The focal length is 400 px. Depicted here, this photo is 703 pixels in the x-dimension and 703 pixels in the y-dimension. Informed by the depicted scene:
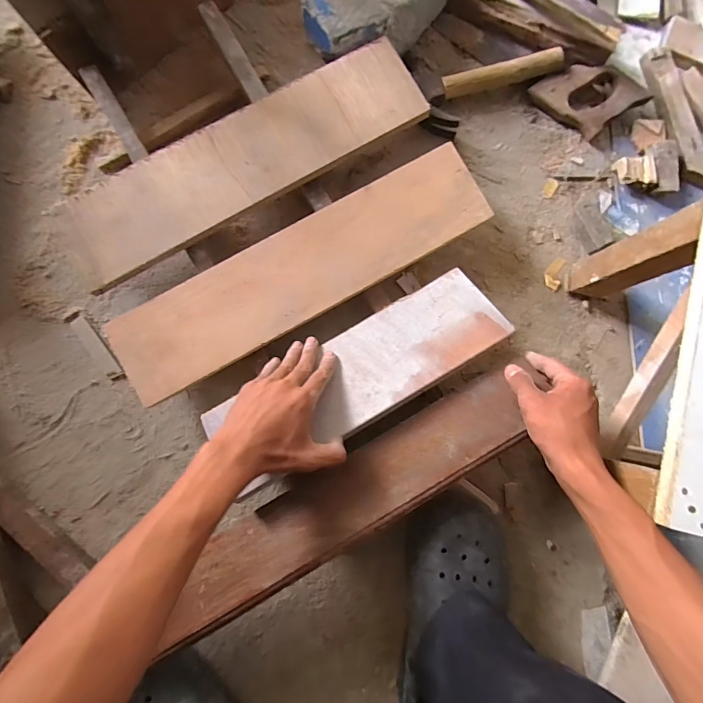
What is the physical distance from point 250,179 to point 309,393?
0.927 ft

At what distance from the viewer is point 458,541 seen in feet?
1.48

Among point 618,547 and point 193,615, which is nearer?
point 618,547

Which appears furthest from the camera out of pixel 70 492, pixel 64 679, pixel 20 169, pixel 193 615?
pixel 20 169

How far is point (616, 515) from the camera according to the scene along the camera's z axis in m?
0.33

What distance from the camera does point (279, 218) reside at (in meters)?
0.56

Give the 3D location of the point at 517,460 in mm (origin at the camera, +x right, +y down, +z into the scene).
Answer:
(220, 145, 533)

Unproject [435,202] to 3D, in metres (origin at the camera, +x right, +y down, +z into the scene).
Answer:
(0.106, -0.188, 0.508)

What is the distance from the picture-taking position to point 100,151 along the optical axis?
0.55 m

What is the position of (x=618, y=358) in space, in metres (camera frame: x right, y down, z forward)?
(0.367, 0.009, 0.551)

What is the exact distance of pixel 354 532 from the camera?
1.388 ft

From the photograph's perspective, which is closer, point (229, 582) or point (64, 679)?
point (64, 679)

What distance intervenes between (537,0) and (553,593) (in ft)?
2.57

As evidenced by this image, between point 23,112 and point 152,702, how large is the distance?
0.76 meters

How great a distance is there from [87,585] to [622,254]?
590mm

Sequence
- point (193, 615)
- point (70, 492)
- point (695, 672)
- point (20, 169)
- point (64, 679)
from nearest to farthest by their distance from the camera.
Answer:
point (64, 679)
point (695, 672)
point (193, 615)
point (70, 492)
point (20, 169)

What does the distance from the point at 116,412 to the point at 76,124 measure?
40.7cm

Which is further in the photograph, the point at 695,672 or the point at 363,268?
the point at 363,268

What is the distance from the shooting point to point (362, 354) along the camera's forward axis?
0.47 meters

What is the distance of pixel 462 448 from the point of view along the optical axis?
435 mm

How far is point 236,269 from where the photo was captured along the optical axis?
486mm

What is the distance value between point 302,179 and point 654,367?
0.46 meters

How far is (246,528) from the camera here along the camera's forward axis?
1.450 feet
